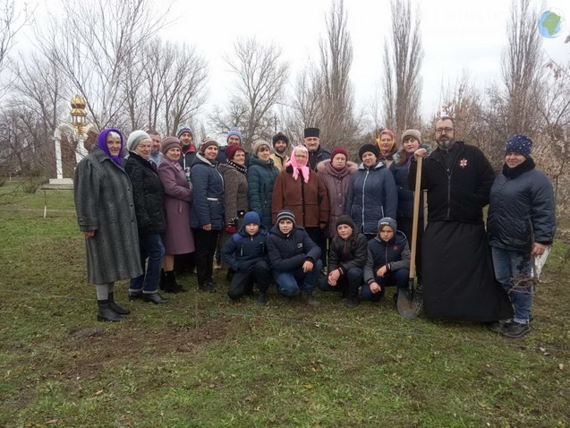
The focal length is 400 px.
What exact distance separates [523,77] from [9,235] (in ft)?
61.6

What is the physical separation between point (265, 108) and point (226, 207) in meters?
26.8

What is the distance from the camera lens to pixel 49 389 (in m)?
2.99

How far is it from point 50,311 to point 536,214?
529 cm

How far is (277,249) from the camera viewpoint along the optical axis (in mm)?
4871

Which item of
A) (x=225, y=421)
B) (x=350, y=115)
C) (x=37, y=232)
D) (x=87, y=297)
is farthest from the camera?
(x=350, y=115)

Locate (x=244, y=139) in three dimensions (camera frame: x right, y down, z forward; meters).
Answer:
(-2.98, -5.53, 29.77)

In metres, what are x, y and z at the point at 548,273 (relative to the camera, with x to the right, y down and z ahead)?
(4.35, 0.98, 6.65)

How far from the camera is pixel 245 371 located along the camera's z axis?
3.26 meters

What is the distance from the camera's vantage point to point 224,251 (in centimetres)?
508

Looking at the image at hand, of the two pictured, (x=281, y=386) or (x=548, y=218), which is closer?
(x=281, y=386)

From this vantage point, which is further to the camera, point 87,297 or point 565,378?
point 87,297

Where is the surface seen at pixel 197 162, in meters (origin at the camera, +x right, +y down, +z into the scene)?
(-1.14, -0.67, 5.25)

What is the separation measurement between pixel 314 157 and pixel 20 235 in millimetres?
8073

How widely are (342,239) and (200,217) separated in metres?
1.79

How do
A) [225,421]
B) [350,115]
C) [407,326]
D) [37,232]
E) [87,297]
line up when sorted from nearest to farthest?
[225,421] → [407,326] → [87,297] → [37,232] → [350,115]

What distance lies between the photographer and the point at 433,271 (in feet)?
14.4

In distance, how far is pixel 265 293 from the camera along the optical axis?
4.95 metres

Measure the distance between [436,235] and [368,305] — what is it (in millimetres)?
1218

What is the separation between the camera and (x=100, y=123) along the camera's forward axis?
674 centimetres

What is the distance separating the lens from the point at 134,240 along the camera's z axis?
4.40 m

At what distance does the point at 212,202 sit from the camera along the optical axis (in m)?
5.19

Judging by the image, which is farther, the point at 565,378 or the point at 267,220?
the point at 267,220
